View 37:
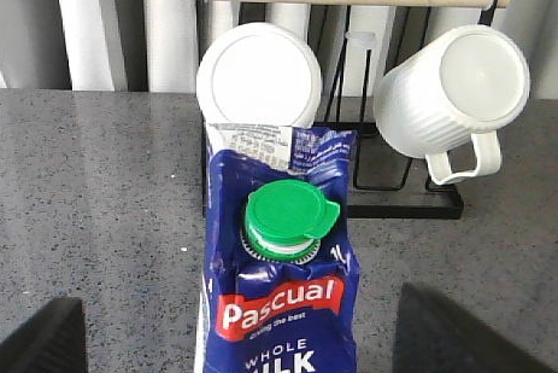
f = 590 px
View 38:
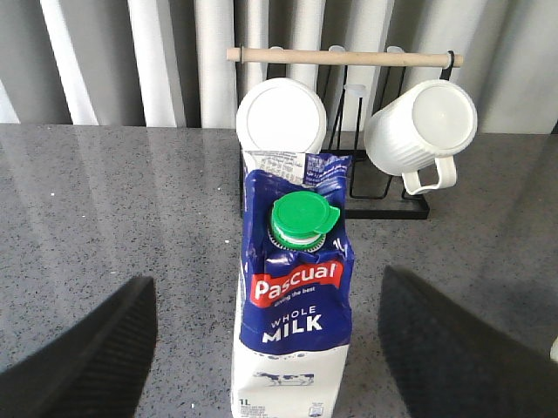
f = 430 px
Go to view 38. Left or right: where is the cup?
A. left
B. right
B. right
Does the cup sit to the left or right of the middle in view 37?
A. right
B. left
A. right
